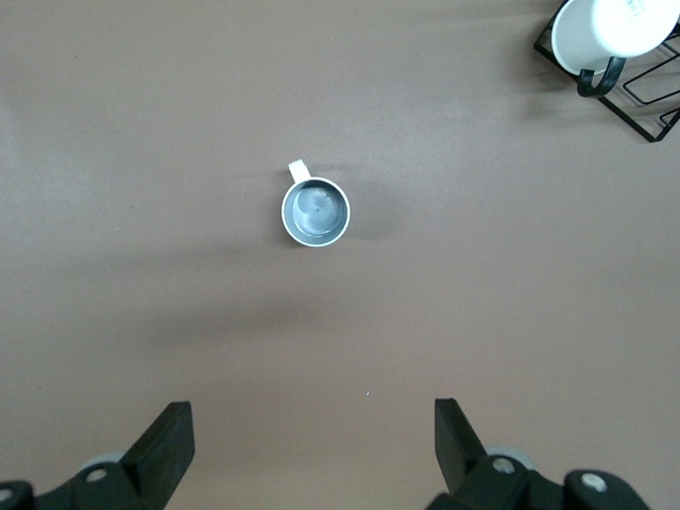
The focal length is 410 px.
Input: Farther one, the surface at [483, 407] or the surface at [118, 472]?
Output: the surface at [483, 407]
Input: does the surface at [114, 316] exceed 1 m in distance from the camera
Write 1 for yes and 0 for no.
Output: 0
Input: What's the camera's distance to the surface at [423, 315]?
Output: approximately 0.611 m
